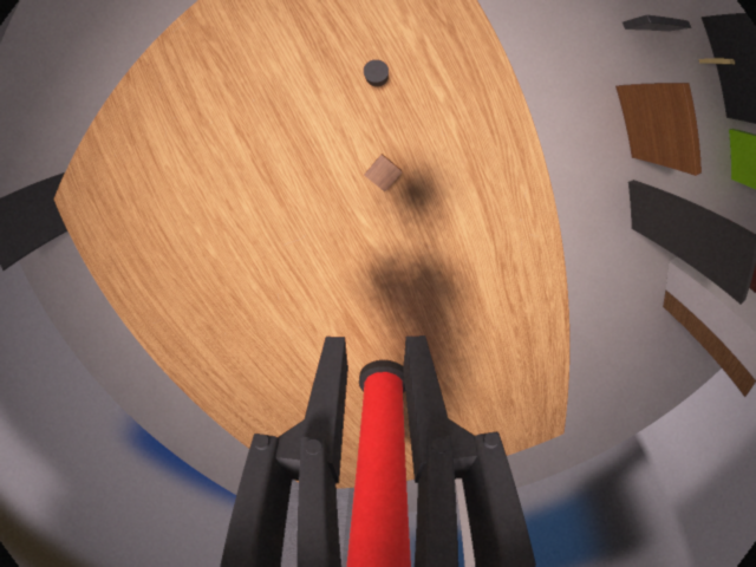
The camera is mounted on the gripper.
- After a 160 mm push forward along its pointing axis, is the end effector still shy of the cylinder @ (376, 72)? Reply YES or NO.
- YES
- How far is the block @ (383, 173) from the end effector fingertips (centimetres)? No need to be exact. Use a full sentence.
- The separation between the fingertips and the block @ (383, 173) measures 24 cm.
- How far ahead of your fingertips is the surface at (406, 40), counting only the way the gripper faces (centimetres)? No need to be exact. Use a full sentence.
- To be level with the surface at (406, 40), the gripper must still advance 28 cm.
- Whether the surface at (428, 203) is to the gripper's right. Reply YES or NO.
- YES
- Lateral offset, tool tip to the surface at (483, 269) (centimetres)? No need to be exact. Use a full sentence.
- The side-to-side move that centers the gripper on the surface at (483, 269) is 16 cm to the right.
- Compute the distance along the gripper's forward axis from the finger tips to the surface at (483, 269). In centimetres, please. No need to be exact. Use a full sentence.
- For the fingertips to be even with the surface at (483, 269), the arm must advance 26 cm.
